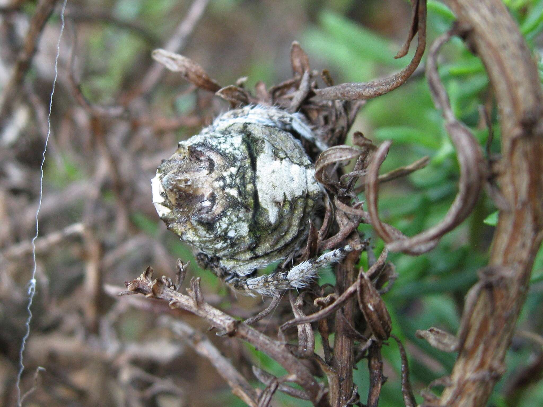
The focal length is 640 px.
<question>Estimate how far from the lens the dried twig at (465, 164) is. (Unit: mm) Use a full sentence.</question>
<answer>Seen from the camera, the dried twig at (465, 164) lies at a depth of 46 millimetres.</answer>
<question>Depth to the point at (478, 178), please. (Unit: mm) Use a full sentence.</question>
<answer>The range from the camera to the point at (478, 178) is 46 millimetres.</answer>
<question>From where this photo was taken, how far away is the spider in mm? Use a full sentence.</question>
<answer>In camera coordinates, the spider has a depth of 58 millimetres.</answer>
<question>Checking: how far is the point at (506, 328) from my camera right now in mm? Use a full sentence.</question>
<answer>The range from the camera to the point at (506, 328) is 49 millimetres.</answer>
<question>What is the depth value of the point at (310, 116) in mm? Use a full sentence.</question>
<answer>From the viewpoint of this photo, the point at (310, 116) is 66 millimetres away.</answer>
